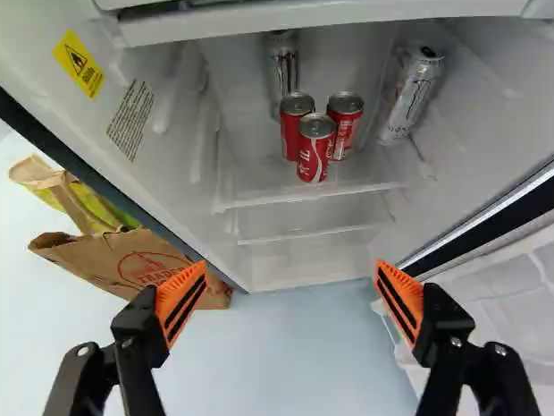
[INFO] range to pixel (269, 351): 577 mm
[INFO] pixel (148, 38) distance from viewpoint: 179 mm
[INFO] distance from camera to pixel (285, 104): 340 mm
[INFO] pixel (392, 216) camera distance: 525 mm
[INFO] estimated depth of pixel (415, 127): 399 mm
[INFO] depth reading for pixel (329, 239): 719 mm
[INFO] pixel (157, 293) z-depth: 133 mm
